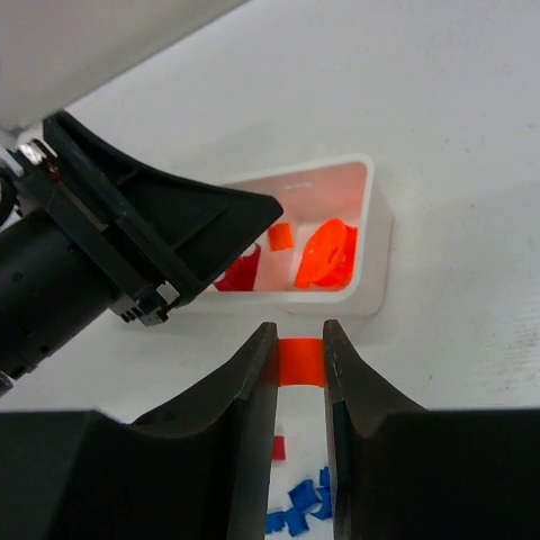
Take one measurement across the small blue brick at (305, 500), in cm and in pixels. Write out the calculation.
Actual size ~ 1.6 cm
Edges: (298, 485), (310, 509)
Size in pixels = sqrt((310 - 298)**2 + (509 - 485)**2) = 27 px
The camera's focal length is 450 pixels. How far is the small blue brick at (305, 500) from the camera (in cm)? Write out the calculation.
Depth = focal length * actual size / size in pixels = 450 * 1.6 / 27 = 26.7 cm
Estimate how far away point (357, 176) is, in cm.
29.1
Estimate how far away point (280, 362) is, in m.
0.136
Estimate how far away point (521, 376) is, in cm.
24.7
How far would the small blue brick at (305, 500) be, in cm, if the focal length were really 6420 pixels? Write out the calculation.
Depth = focal length * actual size / size in pixels = 6420 * 1.6 / 27 = 380.4 cm
